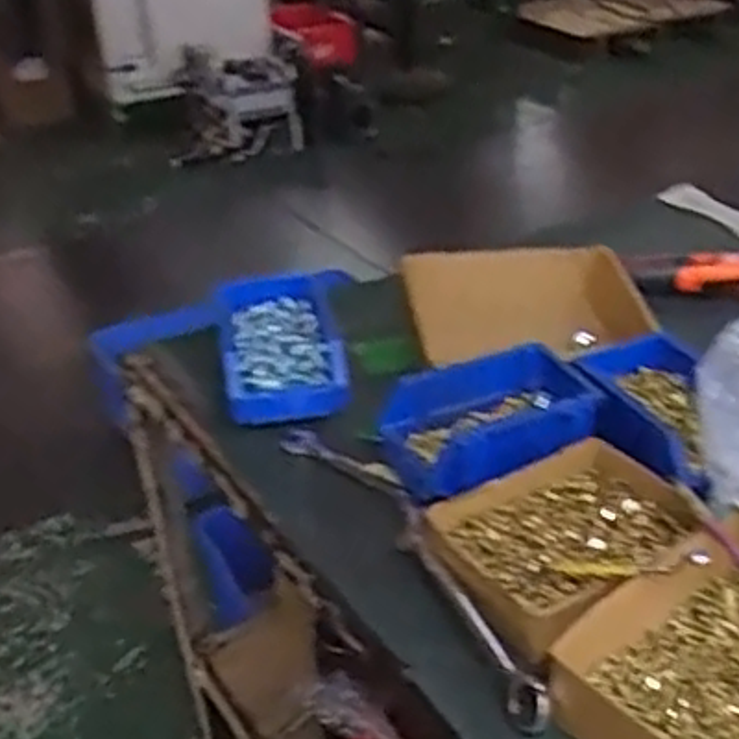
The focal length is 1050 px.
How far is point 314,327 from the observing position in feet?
3.192

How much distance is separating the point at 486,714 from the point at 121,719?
116.2 centimetres

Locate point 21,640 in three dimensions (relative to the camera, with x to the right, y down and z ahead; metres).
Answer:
(-0.584, 0.460, 1.831)

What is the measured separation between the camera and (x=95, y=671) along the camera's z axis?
176.7cm

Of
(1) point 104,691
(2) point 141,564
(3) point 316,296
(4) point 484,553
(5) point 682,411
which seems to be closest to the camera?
(4) point 484,553

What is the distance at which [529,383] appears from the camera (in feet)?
2.869

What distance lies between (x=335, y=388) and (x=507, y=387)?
0.151 meters

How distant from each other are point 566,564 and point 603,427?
14.7 centimetres

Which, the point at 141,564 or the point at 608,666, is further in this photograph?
the point at 141,564

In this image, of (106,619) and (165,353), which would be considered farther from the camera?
(106,619)

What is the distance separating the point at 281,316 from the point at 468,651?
414 mm

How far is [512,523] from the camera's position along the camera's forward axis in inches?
30.54

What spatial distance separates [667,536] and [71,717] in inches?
48.07

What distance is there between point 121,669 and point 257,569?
44.4 centimetres

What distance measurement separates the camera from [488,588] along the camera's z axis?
70.5 cm

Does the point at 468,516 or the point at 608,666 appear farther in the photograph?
the point at 468,516

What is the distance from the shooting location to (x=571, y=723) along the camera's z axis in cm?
61.2

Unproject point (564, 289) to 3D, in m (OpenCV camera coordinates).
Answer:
(0.208, -0.086, 1.106)

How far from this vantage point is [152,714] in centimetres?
167.1

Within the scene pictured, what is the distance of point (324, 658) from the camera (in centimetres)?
98.6

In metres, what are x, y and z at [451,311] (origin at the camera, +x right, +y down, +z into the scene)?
(0.093, -0.065, 1.182)

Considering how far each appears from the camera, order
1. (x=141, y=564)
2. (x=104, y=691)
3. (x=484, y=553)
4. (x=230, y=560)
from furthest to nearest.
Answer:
(x=141, y=564)
(x=104, y=691)
(x=230, y=560)
(x=484, y=553)

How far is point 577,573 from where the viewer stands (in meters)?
0.700
